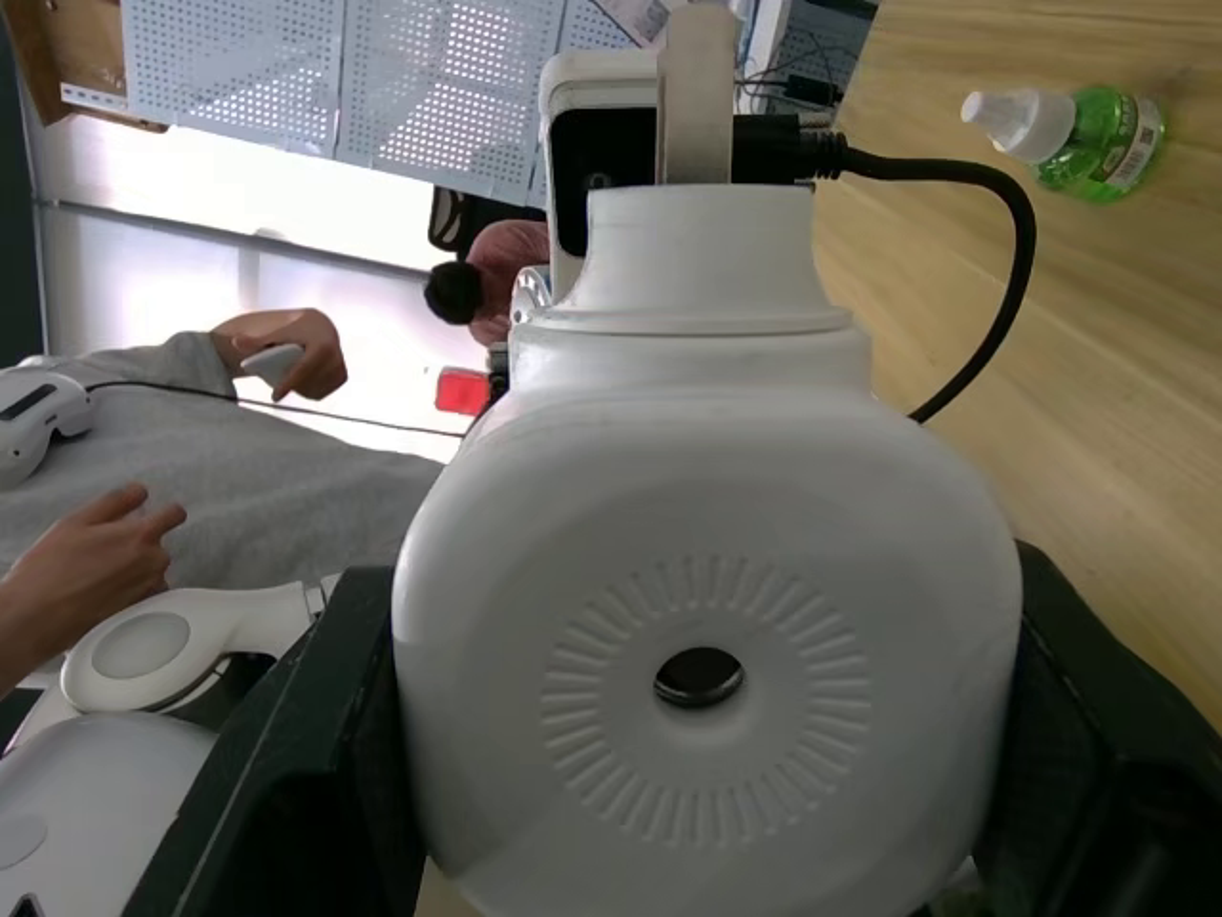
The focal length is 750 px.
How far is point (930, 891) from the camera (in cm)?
7.4
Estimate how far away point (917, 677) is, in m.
0.07
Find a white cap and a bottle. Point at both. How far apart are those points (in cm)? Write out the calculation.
White cap: at (1028, 123), depth ≈ 32.0 cm
Bottle: at (1093, 142), depth ≈ 32.3 cm
Offset across the image ≈ 3.1 cm
Depth offset = 32.3 − 32.0 = 0.3 cm
Distance = √(offset across the image² + depth offset²) = √(3.1² + 0.3²) = 3.1 cm
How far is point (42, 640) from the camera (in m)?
0.51
